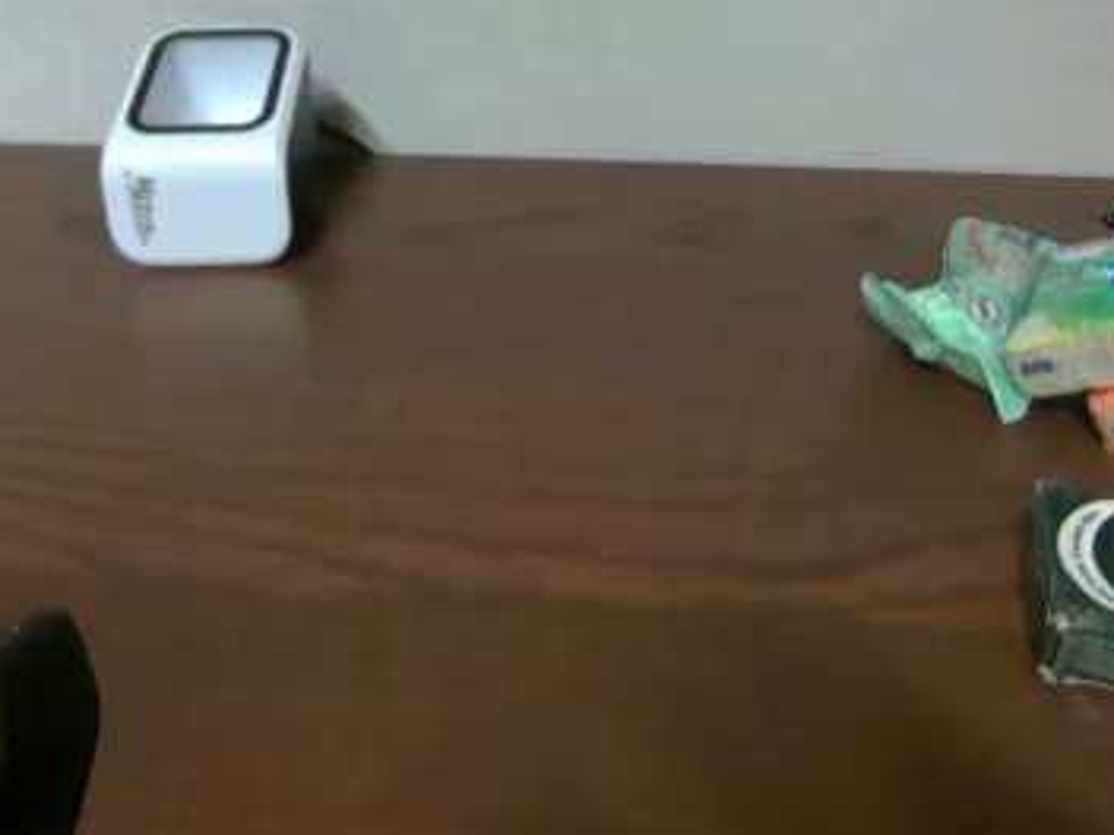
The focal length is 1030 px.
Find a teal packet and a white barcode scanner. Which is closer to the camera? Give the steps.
Teal packet: pixel (951, 321), depth ~ 41.8 cm
White barcode scanner: pixel (210, 134), depth ~ 48.3 cm
Compare the depths: 41.8 < 48.3
Closer: teal packet
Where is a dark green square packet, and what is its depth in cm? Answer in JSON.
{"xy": [1102, 536], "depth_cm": 31.6}
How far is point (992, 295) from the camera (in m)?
0.425
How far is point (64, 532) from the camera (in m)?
0.349
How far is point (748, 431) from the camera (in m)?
0.397
